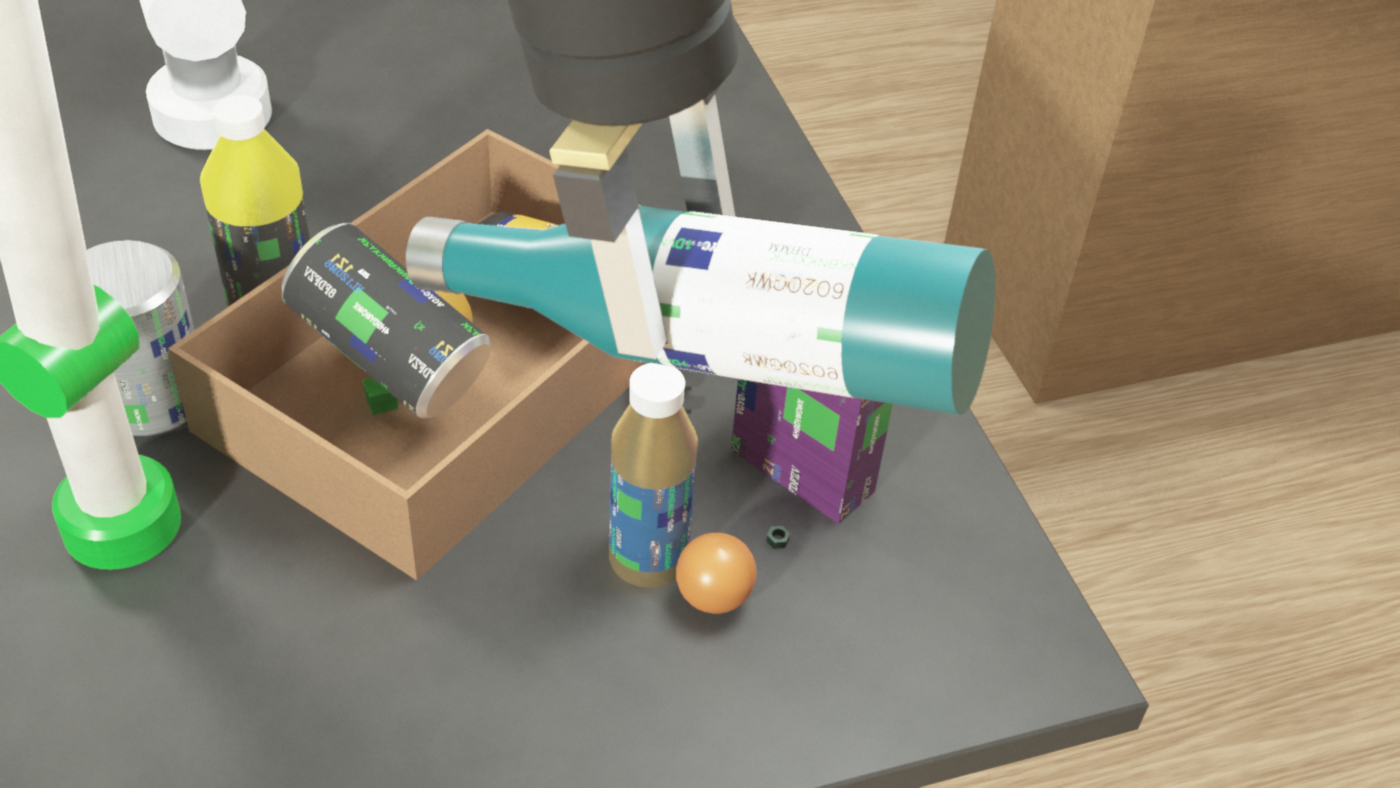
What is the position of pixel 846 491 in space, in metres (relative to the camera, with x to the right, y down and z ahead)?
(0.092, 0.061, 0.972)

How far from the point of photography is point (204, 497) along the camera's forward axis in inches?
38.61

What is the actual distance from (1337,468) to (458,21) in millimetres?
1234

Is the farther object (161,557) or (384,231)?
(384,231)

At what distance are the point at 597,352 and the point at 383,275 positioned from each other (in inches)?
5.75

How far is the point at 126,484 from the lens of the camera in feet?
2.993

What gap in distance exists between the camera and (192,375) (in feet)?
3.174

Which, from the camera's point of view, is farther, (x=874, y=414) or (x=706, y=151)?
(x=874, y=414)

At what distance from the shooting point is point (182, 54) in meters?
1.170

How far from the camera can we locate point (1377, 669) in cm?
173.0

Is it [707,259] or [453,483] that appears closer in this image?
[707,259]

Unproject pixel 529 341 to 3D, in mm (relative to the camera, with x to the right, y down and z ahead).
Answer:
(-120, -37, 1093)

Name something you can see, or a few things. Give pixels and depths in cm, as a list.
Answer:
- bottle (752, 300): 55.7 cm
- nut (778, 532): 98.2 cm

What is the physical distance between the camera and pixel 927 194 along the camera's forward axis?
2.295 m

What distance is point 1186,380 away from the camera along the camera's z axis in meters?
2.043

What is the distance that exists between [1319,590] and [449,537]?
1.227 metres

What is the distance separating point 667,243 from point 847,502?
1.446ft

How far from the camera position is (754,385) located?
97.7 centimetres
